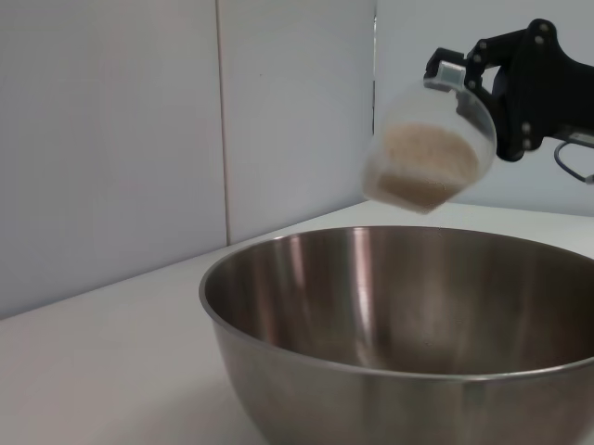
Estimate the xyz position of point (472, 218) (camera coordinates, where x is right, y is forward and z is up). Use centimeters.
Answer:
(26.6, 83.0, 1.0)

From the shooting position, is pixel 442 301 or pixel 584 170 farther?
pixel 584 170

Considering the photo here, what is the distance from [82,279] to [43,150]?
13.0 centimetres

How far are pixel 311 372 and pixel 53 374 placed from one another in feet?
0.838

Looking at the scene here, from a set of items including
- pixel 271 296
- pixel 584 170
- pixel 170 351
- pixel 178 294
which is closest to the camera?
pixel 271 296

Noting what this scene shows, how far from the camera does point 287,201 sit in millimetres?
805

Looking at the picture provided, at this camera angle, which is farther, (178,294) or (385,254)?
(178,294)

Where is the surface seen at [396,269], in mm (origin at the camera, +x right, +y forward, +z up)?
(75, 401, -32)

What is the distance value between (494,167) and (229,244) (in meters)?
0.445

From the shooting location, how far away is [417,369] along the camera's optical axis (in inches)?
15.03

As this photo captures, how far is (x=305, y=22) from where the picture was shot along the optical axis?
78.8cm

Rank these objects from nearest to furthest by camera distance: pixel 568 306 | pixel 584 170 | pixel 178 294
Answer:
1. pixel 568 306
2. pixel 178 294
3. pixel 584 170

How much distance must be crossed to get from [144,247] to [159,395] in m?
0.268

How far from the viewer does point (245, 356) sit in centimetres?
23.8

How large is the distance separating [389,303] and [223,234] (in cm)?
34.4

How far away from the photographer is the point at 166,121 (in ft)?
2.000

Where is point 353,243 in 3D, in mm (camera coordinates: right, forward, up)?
(45, 403, -13)

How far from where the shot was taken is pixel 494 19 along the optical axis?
33.10 inches

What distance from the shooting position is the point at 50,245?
52.3 centimetres

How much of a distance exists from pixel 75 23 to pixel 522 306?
1.441ft

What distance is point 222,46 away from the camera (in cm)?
66.4

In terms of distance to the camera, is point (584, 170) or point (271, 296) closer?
point (271, 296)

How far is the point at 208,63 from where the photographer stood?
0.649 m
